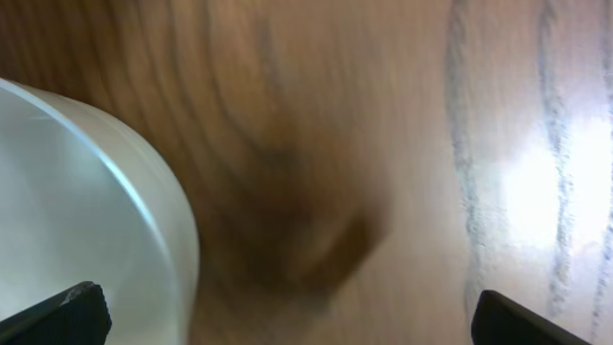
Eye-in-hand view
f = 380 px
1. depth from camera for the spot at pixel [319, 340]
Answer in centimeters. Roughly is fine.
14 centimeters
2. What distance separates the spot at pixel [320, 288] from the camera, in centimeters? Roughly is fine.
13 centimeters
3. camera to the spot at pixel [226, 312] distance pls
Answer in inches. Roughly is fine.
5 inches
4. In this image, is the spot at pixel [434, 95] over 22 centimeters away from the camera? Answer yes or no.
no
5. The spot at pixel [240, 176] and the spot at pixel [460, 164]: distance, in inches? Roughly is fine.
3 inches
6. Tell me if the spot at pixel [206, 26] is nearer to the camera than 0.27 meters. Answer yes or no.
yes
